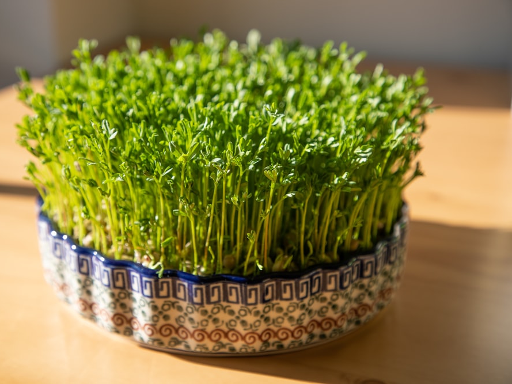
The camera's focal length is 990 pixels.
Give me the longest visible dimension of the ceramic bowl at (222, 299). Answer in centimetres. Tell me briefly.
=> Roughly 18.0 centimetres.
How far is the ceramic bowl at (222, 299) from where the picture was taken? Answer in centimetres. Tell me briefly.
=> The ceramic bowl at (222, 299) sits about 51.8 centimetres away.
